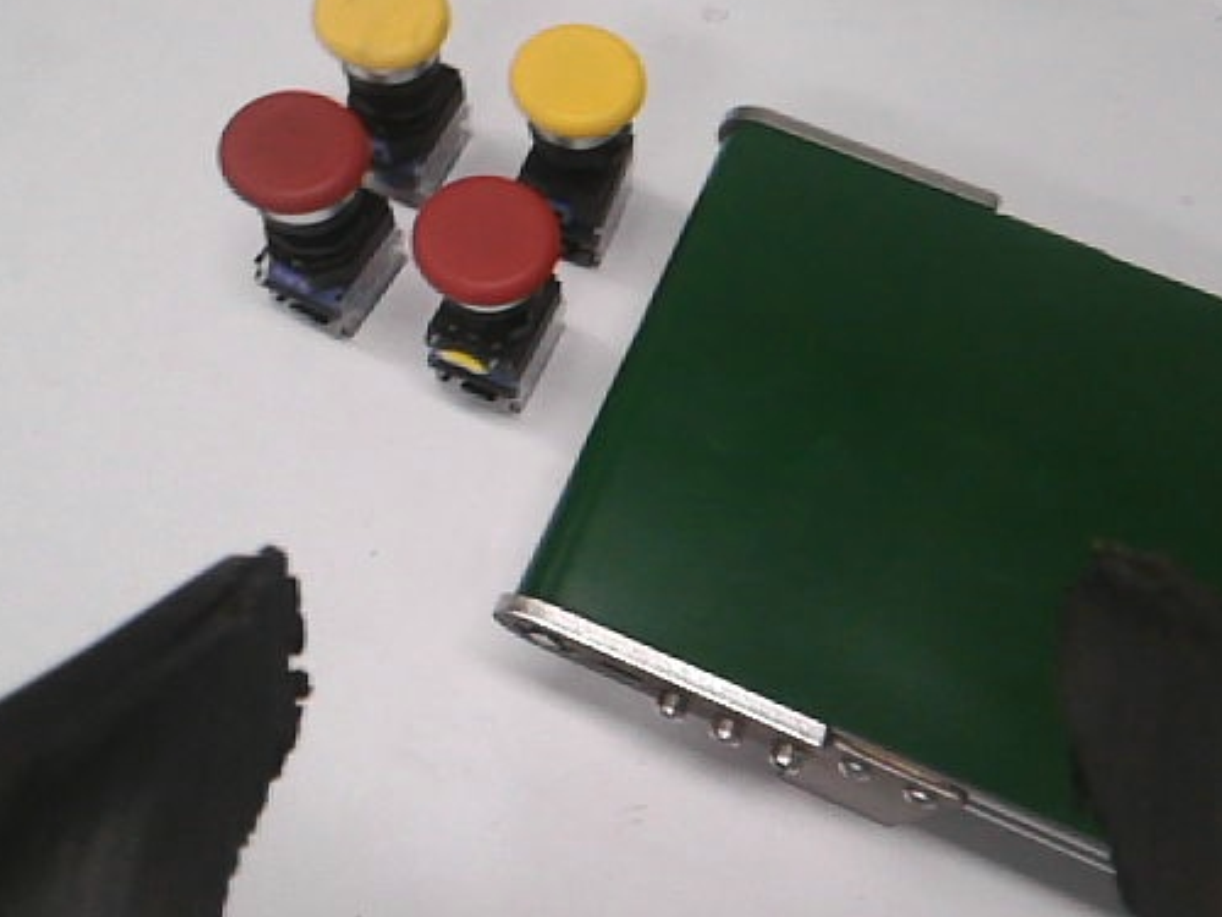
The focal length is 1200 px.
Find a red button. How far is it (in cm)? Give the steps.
Pixel: (299, 152)
Edges: (221, 154), (370, 154)
Size in the image = 370 - 221 = 149 px
Actual size: about 3.8 cm
Depth = focal length * actual size / size in the image = 1200 * 3.8 / 149 = 30.6 cm
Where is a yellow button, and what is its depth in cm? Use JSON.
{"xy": [384, 13], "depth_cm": 34.2}
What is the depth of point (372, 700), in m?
0.33
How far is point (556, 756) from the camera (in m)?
0.33
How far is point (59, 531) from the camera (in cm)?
34.5
